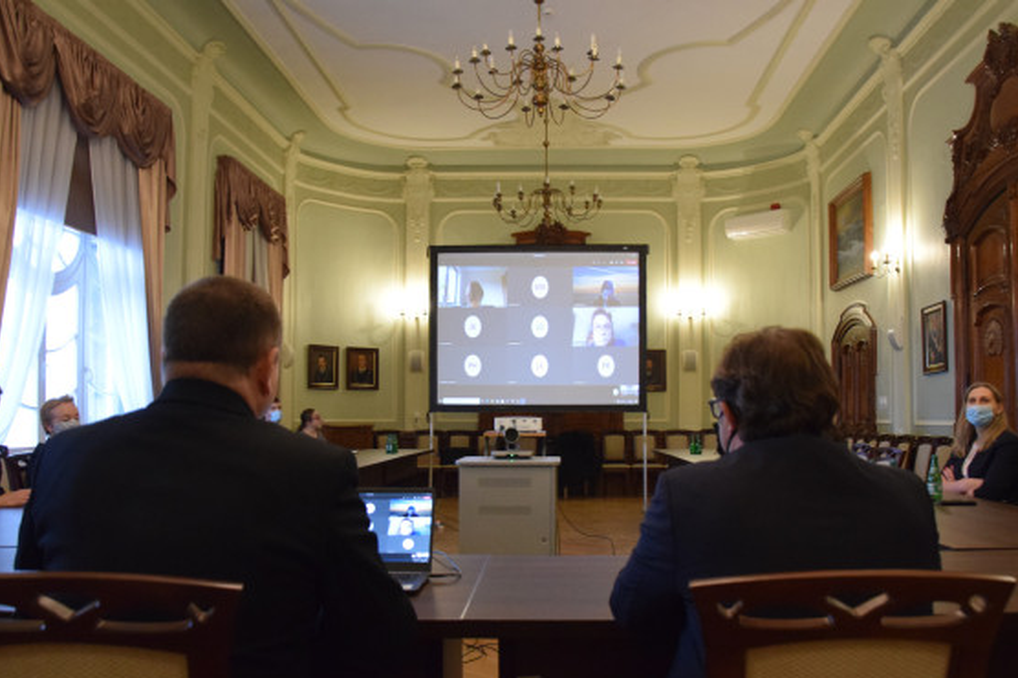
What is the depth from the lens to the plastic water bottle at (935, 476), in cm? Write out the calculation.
Opposite edges: (933, 454), (936, 504)
Physical size parallel to the image plane ≈ 21.9 cm
Apparent size = √((936 - 933)² + (504 - 454)²) = 50 px
Focal length ≈ 710 px
Depth = focal length × physical size / apparent size = 710 × 21.9 / 50 = 311.0 cm
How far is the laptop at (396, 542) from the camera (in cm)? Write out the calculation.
Opposite edges: (410, 490), (410, 594)
Physical size parallel to the image plane ≈ 26.4 cm
Apparent size = 594 - 490 = 104 px
Depth = focal length × physical size / apparent size = 710 × 26.4 / 104 = 180.2 cm
